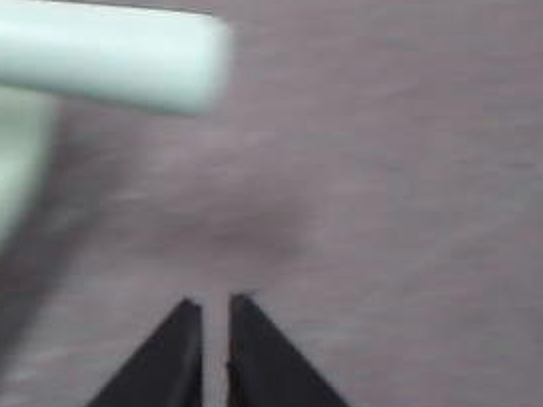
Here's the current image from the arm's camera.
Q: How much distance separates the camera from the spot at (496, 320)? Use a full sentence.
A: In camera coordinates, the spot at (496, 320) has a depth of 36.5 centimetres.
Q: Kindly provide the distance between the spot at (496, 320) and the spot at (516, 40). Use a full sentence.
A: Taking depth into account, the spot at (496, 320) and the spot at (516, 40) are 27.0 centimetres apart.
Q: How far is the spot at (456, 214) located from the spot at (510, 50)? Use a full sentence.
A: The vector from the spot at (456, 214) to the spot at (510, 50) has a length of 19.1 centimetres.
